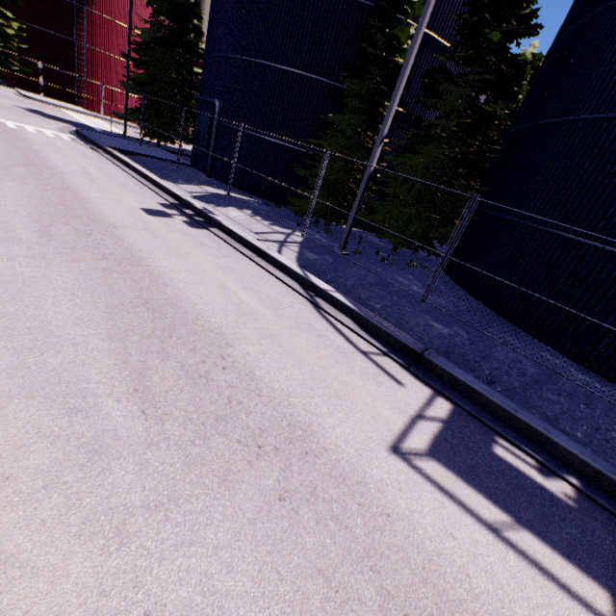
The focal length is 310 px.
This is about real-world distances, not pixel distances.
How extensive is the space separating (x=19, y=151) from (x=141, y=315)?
11.5m

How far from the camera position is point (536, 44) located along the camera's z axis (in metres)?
23.0

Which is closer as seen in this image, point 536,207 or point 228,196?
point 536,207

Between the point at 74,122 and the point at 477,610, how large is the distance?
105ft

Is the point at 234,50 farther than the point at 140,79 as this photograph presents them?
No

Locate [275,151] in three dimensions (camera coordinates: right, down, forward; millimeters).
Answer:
(-1685, -8173, 16094)

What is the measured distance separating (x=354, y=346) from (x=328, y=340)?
20.7 inches

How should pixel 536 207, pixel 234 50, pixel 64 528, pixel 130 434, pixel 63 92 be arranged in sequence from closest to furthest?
pixel 64 528 < pixel 130 434 < pixel 536 207 < pixel 234 50 < pixel 63 92

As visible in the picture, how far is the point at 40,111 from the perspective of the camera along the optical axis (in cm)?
2286

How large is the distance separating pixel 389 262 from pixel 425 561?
10.9 m

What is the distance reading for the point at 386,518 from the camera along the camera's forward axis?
3021 millimetres

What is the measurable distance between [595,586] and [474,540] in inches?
49.2

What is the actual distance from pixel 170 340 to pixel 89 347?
95cm

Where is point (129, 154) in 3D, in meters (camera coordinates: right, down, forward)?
(-9.95, -8.55, 17.16)

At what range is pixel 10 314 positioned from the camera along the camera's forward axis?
391 cm

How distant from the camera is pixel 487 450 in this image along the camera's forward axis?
4352 mm

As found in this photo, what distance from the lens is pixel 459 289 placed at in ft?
39.9

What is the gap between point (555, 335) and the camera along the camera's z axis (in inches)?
351

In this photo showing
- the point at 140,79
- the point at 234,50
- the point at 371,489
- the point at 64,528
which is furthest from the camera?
the point at 140,79

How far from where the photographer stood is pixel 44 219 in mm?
6648

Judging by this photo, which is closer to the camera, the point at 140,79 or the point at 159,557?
the point at 159,557

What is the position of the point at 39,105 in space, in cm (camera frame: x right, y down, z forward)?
(-2271, -1716, 2609)

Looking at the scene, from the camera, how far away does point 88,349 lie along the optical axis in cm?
378
